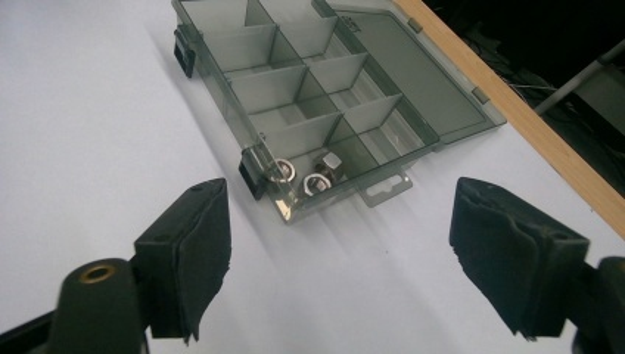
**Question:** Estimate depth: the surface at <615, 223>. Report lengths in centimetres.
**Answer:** 34

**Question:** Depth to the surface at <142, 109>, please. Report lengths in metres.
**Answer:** 0.23

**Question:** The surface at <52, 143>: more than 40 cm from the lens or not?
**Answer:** no

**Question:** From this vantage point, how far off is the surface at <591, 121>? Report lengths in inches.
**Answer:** 67

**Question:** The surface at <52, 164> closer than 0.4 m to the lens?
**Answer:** yes

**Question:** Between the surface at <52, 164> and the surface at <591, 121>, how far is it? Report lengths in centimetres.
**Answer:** 227

